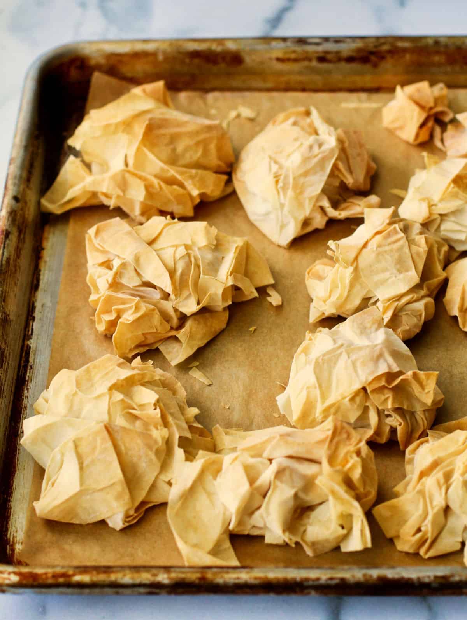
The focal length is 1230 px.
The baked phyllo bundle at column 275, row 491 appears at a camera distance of 69 centimeters.
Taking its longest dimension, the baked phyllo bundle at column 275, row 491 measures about 12 centimeters.
